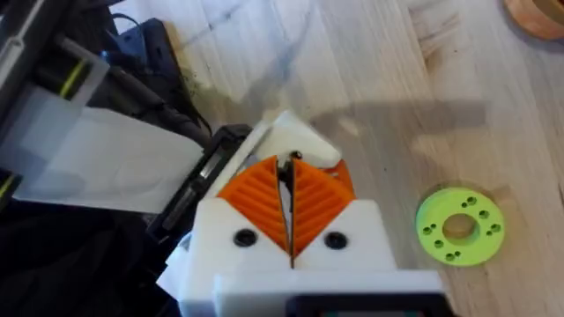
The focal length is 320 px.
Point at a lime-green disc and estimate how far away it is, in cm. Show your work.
Pixel: (467, 251)
Edge pixels: (460, 187), (460, 265)
Size in pixels = 265 - 187 = 78 px
Real size ≈ 8.9 cm
Distance = focal length * real size / size in pixels = 320 * 8.9 / 78 = 36.5 cm
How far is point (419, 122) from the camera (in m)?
0.370
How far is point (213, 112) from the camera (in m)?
0.430
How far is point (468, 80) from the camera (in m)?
0.353
